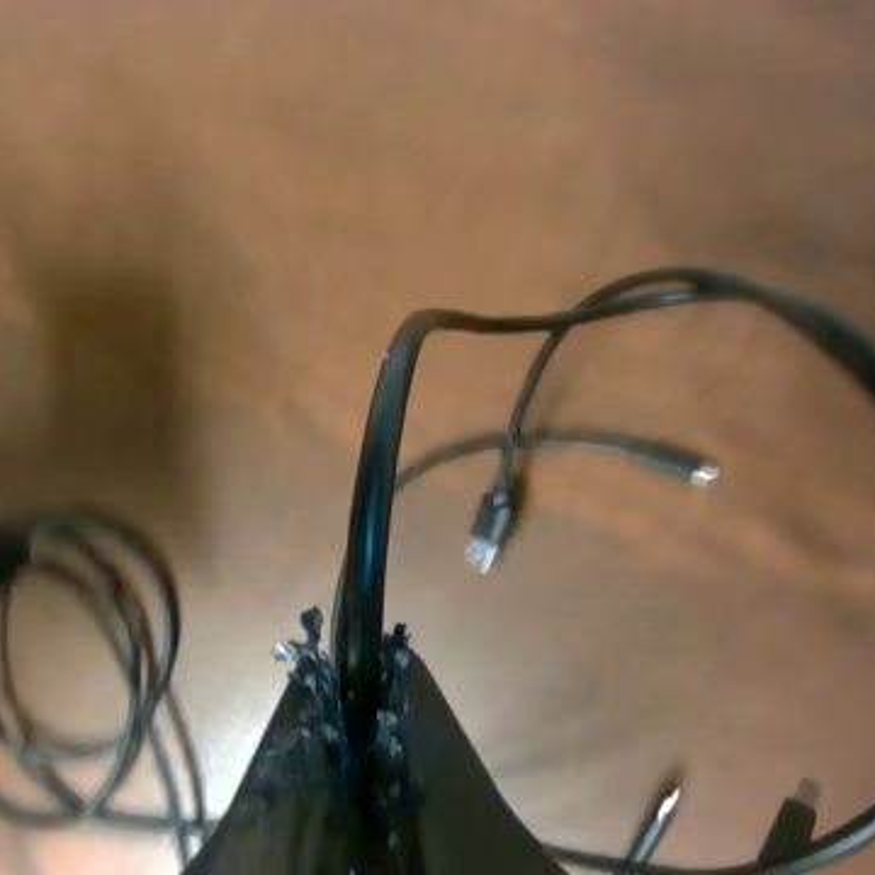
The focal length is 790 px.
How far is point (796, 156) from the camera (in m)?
0.311
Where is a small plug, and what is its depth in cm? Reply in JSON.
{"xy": [497, 511], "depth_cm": 31.9}
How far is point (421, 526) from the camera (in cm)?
32.9
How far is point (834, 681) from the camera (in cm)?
28.0
